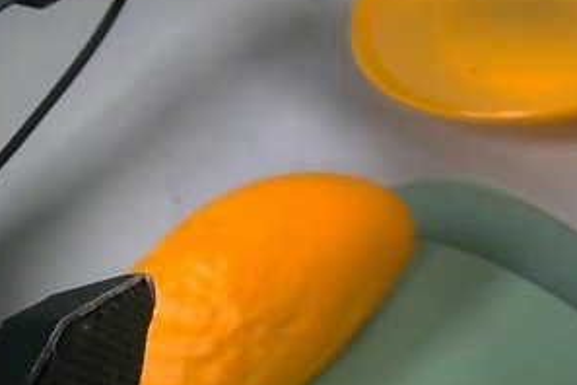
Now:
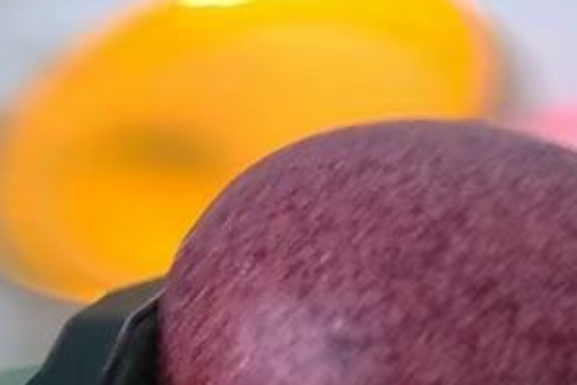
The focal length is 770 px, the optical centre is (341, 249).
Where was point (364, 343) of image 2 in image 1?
moved
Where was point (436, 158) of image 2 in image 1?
moved
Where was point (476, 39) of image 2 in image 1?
out of view
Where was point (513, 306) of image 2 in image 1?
moved
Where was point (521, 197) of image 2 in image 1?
moved
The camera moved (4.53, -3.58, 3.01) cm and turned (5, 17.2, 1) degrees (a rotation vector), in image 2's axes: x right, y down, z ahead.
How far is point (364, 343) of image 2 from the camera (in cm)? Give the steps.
In image 1: it moved, so can't triangulate
Estimated depth ≈ 6.9 cm
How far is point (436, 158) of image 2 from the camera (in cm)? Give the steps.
In image 1: it moved, so can't triangulate
Estimated depth ≈ 8.0 cm
